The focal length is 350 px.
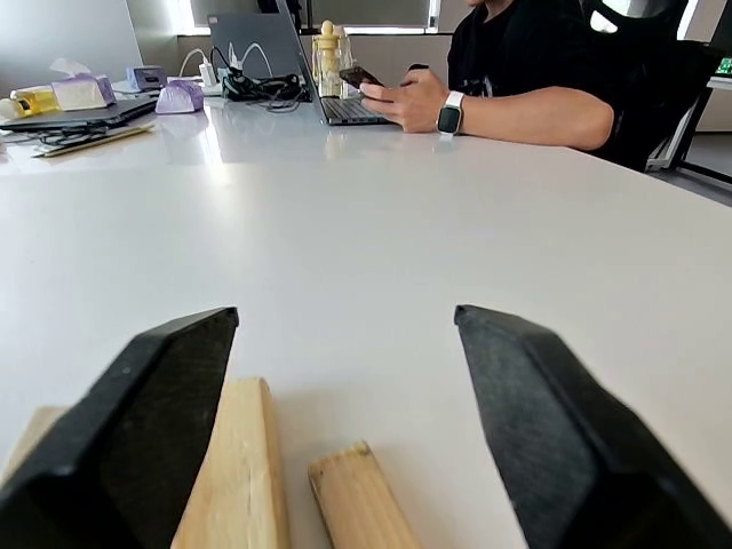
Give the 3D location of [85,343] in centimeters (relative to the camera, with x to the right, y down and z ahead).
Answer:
(-14.6, 2.6, 18.7)

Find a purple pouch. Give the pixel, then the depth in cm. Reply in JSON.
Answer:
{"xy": [180, 96], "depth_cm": 79.4}

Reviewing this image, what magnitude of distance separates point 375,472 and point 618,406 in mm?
84

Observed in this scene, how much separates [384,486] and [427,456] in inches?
1.09

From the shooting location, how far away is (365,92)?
1.983 feet

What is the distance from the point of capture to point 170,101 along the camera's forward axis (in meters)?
0.79

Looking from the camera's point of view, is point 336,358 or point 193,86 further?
point 193,86

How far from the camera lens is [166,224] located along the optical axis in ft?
1.01

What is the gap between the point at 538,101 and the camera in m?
0.54

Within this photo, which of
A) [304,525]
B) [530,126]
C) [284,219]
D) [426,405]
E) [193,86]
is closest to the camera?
[304,525]

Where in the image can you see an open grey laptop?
(257, 40)

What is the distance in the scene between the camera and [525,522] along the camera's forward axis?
0.07 metres

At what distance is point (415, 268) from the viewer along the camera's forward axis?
251 mm

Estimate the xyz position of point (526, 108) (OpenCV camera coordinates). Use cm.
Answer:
(26.5, -29.4, 54.8)

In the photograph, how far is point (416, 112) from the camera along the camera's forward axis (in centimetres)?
59.6

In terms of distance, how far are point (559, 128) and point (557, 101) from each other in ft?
0.13

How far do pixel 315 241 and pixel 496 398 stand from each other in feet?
0.74

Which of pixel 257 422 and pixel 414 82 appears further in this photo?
pixel 414 82

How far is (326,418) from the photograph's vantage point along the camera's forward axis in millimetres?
150
